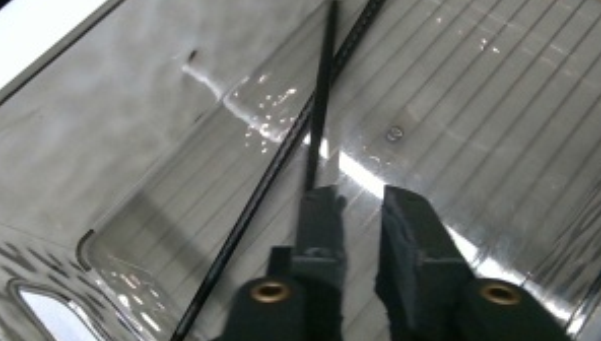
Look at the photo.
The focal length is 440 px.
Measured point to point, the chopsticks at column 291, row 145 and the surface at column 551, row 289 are 4.6 in apart.
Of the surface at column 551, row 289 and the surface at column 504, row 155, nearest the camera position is the surface at column 551, row 289.
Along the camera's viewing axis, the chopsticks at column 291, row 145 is 7.7 in out.
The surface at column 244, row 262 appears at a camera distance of 7.0 in.
